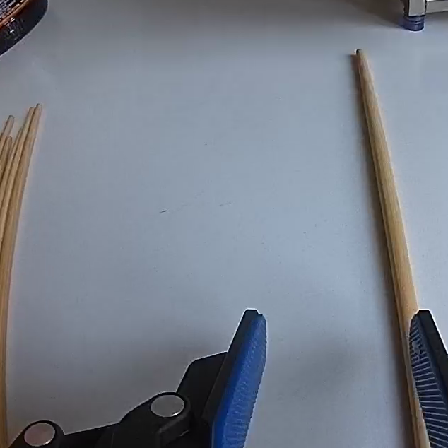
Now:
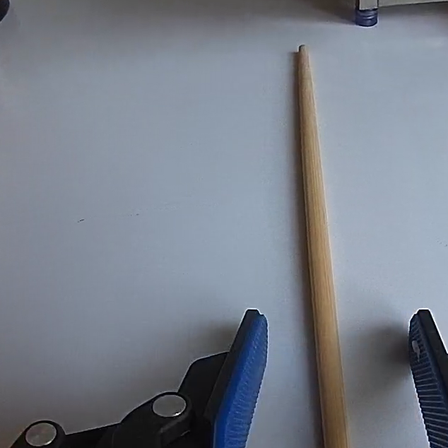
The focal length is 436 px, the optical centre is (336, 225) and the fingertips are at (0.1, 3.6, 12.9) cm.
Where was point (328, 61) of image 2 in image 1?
[386, 65]
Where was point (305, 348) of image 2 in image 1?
[386, 328]
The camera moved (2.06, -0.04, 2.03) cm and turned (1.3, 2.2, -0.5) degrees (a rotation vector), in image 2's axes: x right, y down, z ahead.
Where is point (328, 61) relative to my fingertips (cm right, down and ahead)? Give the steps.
In image 1: (386, 65)
Lens distortion: small
Corrected for the turn = (386, 65) rotated by (-1.3, -2.2, 0.5) degrees = (370, 77)
Disparity in x = 370 - 328 = 42 px
Pixels from centre = 370 - 336 = 34 px
Depth = (focal length * move right - pixels from centre * move ahead) / disparity = (436 * 2.06 - 34 * 2.03) / 42 = (898.16 - 69.02) / 42 = 829.14 / 42 = 19.7 cm
Right of the camera ≈ -0.4 cm
Down from the camera ≈ -7.8 cm
Offset = (right, down, depth) - fingertips = (-0.4, -7.8, 19.7) - (0.1, 3.6, 12.9) = (-0.5, -11.4, 6.8) cm
Is that point where the fingertips would close? no
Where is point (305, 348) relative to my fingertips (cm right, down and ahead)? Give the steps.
In image 1: (386, 328)
Lens distortion: small
Corrected for the turn = (386, 328) rotated by (-1.3, -2.2, 0.5) degrees = (368, 338)
Disparity in x = 368 - 305 = 63 px
Pixels from centre = 368 - 336 = 32 px
Depth = (focal length * move right - pixels from centre * move ahead) / disparity = (436 * 2.06 - 32 * 2.03) / 63 = (898.16 - 64.96) / 63 = 833.2 / 63 = 13.2 cm
Right of the camera = (x - centre x) * depth / focal length = (305 - 336) * 13.2 / 436 = -0.9 cm
Down from the camera = (y - centre y) * depth / focal length = (348 - 225) * 13.2 / 436 = 3.7 cm
Offset = (right, down, depth) - fingertips = (-0.9, 3.7, 13.2) - (0.1, 3.6, 12.9) = (-1.0, 0.1, 0.3) cm
Is that point where the fingertips would close? yes
